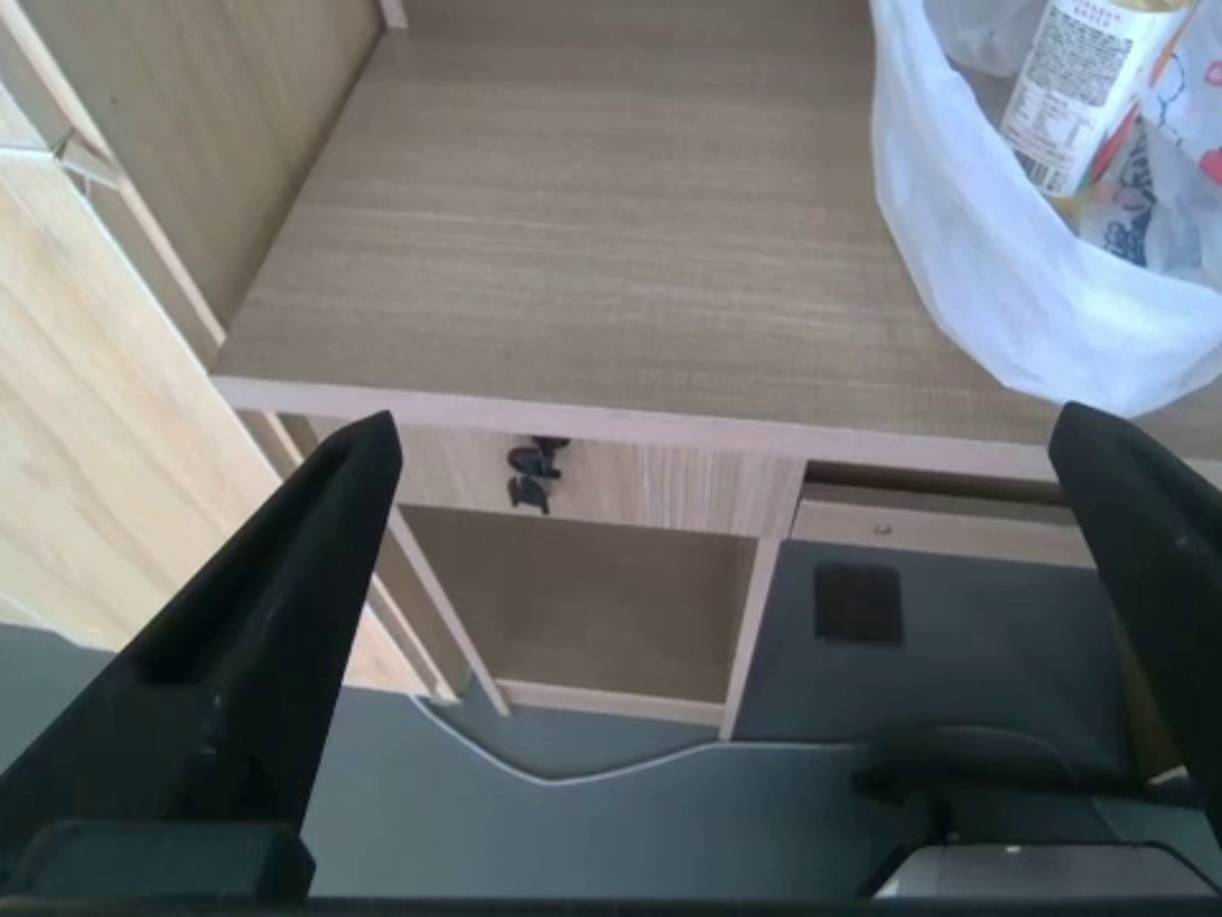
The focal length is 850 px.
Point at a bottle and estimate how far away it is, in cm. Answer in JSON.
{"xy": [1106, 39], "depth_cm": 41.2}
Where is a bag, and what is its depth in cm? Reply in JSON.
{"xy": [1098, 314], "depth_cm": 35.0}
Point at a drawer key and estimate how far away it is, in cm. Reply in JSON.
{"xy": [528, 457], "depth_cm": 46.3}
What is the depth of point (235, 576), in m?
0.09
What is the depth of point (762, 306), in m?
0.46
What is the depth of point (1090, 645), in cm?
111.4
